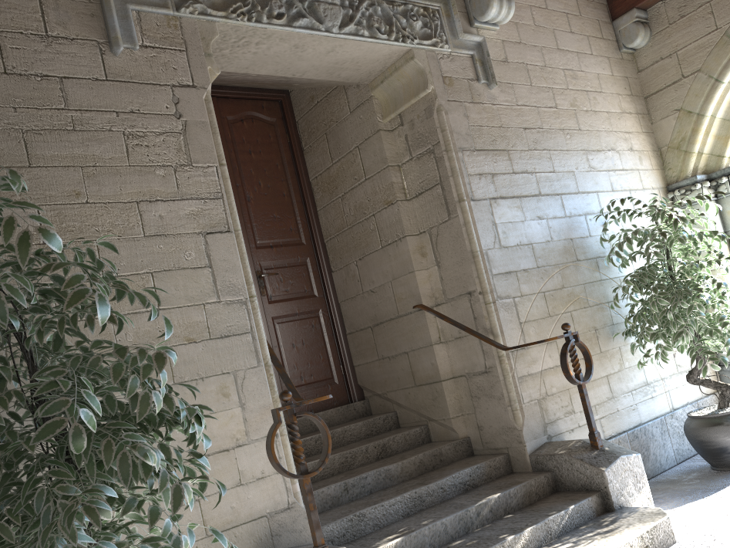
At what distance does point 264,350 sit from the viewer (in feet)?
8.75

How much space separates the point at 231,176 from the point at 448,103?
1373mm

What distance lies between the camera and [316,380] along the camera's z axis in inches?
163

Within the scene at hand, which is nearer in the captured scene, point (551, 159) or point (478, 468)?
point (478, 468)

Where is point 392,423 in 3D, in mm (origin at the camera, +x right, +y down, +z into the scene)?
(164, 883, 3998)

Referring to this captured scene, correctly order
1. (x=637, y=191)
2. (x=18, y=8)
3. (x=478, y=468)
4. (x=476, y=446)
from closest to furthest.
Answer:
1. (x=18, y=8)
2. (x=478, y=468)
3. (x=476, y=446)
4. (x=637, y=191)

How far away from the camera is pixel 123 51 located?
264 centimetres

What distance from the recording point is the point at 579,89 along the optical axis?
4.40 m

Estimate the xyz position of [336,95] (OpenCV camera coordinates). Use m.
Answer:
(-0.17, -1.06, 4.14)

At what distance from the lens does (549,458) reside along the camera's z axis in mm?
3245

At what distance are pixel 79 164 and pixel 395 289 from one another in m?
1.93

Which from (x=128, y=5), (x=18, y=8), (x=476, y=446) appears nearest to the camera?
(x=18, y=8)

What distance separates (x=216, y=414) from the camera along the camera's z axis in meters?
2.48

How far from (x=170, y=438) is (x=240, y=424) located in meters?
0.80

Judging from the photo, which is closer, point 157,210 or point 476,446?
point 157,210

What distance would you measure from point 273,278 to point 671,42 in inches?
122

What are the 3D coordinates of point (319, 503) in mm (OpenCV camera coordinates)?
(-206, 1039, 3042)

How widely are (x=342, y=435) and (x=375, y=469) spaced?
21.7 inches

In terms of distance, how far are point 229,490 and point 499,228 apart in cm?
199

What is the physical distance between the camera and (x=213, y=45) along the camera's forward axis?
3104 millimetres

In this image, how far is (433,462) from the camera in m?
3.47

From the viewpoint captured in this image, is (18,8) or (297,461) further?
(18,8)

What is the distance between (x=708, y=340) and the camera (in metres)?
3.88
